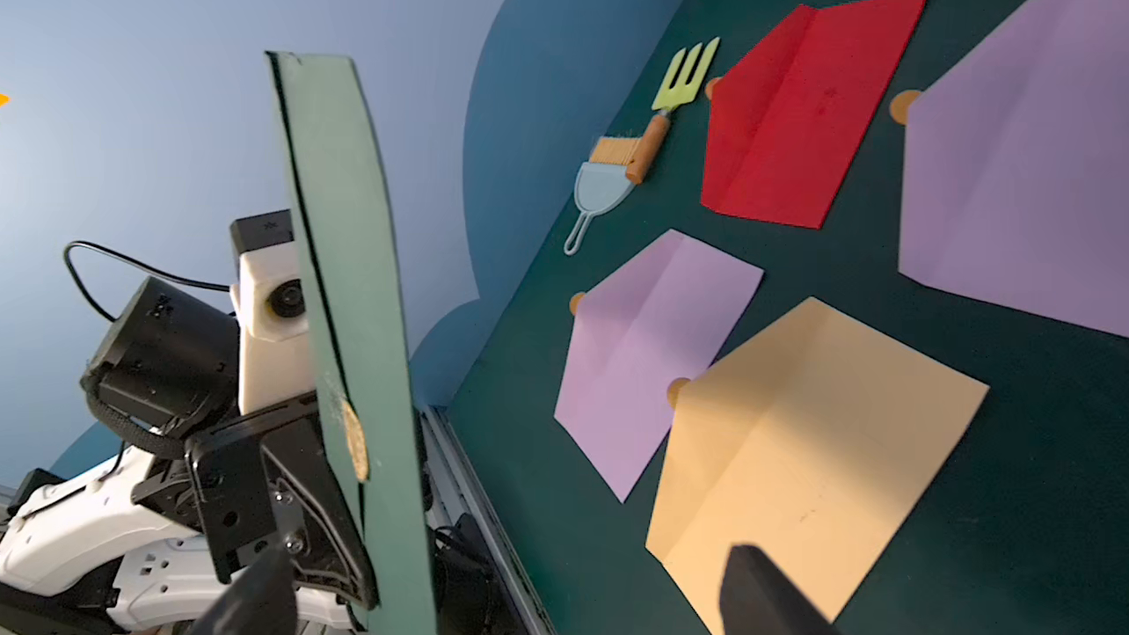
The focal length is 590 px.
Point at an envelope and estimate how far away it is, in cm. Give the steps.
Location: (824, 421)
Edge pixels: (691, 603), (877, 331)
Size in the image = sqrt((877 - 691)**2 + (603 - 331)**2) = 330 px
Physical size ~ 21.8 cm
Depth = focal length * physical size / size in the image = 590 * 21.8 / 330 = 39.0 cm
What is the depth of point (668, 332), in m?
0.544
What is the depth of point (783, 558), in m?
0.385
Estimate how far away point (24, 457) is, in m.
0.691
